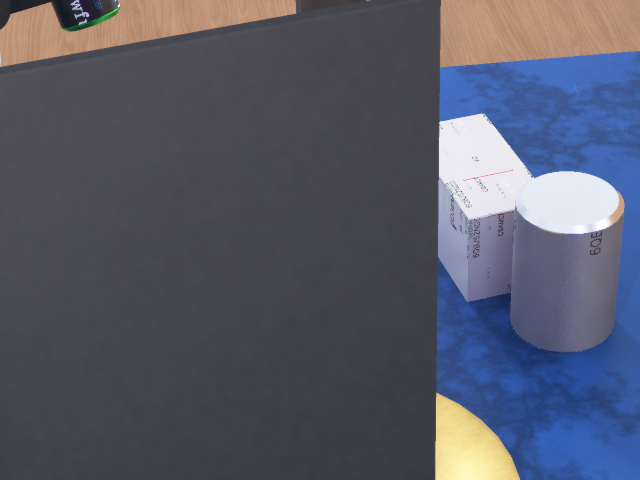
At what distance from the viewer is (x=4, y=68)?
0.642 m

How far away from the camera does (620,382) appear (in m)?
1.132

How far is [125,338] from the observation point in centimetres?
72.7

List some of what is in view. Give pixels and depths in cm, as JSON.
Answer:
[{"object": "can", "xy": [566, 261], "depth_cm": 110.8}]

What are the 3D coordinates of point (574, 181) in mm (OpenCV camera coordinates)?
(176, -40, 1138)

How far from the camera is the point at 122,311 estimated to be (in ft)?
2.357

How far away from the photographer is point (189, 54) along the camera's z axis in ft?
2.160

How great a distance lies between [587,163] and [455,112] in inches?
5.31

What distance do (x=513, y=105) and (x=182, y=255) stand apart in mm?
771

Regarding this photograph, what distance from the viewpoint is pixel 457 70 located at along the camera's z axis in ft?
4.889

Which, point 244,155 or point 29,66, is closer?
point 29,66

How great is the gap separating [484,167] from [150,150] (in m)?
0.576

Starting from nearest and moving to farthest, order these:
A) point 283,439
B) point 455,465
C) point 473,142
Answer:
point 283,439
point 455,465
point 473,142

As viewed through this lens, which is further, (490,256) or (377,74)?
(490,256)

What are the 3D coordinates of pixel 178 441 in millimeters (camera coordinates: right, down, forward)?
(-66, 94, 770)

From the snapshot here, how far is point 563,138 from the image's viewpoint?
1390 mm

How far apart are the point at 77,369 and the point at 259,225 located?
104 mm

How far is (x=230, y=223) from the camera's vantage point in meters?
0.710
